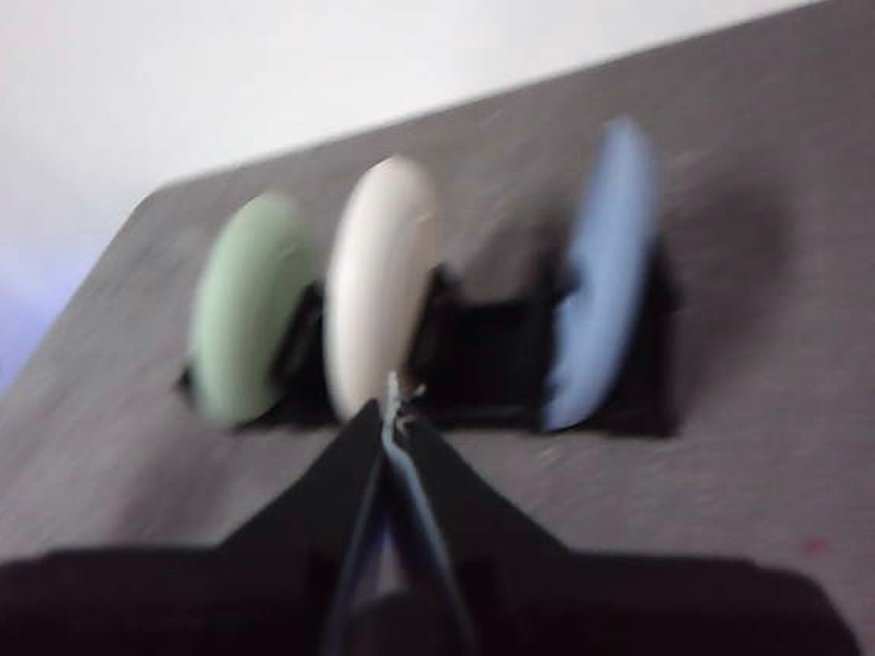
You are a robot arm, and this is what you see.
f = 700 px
Sideways, where's the rack @ (503, 363) compared to the fingertips?
a) left by 9.0 centimeters
b) right by 9.0 centimeters
=> b
so is the green plate @ (250, 306) left of the tool tip or what
a) Yes
b) No
=> a
How far does the TCP still need to travel forward to reach the level of the rack @ (503, 363)?
a) 62.2 centimeters
b) 37.4 centimeters
=> b
Along the line the hand is pointing, how far ahead of the fingertips does the green plate @ (250, 306) lie?
a) 37.6 centimeters
b) 66.7 centimeters
=> a
